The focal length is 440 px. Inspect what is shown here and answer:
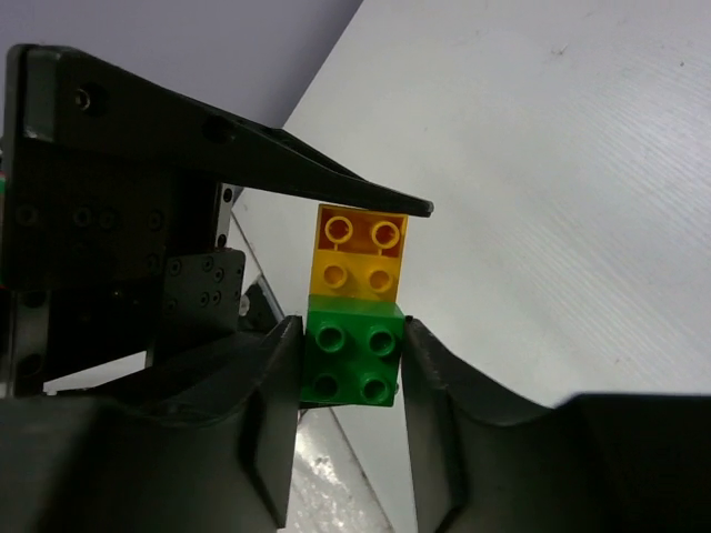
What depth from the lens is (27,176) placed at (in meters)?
0.106

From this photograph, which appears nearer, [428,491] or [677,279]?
[428,491]

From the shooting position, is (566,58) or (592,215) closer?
(592,215)

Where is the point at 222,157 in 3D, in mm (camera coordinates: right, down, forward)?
(-38, -32, 130)

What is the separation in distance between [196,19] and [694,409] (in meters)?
0.627

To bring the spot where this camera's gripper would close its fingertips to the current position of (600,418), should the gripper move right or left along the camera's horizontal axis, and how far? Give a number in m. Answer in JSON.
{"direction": "right", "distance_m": 0.019}

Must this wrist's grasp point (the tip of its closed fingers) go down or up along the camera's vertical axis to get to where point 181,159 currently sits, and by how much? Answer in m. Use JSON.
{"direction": "up", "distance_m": 0.050}

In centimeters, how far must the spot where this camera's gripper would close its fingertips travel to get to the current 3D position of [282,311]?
43.8

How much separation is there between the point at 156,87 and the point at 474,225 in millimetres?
338

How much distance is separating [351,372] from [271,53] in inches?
22.87

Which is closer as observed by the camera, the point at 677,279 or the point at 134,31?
the point at 677,279

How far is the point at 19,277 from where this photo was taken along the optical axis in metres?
0.110

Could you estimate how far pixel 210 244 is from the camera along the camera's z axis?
0.584 ft

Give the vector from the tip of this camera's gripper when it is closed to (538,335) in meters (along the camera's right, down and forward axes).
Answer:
(0.152, 0.037, 0.206)

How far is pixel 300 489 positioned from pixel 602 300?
1.260ft

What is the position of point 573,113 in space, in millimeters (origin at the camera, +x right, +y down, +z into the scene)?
(186, -126, 363)

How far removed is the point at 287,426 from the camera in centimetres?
10.9

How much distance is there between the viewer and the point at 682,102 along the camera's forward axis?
1.026 ft

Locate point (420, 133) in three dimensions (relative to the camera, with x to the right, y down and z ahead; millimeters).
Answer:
(74, -140, 468)

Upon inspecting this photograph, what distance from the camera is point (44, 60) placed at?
98mm

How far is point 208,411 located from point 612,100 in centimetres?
39.0

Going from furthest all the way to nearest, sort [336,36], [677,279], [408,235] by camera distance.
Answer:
[336,36], [408,235], [677,279]

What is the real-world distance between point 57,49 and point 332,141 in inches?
18.82

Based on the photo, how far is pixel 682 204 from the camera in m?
0.304

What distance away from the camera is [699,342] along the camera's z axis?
0.286m

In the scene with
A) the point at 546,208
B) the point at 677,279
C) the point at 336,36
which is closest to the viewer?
the point at 677,279

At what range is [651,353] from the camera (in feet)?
0.994
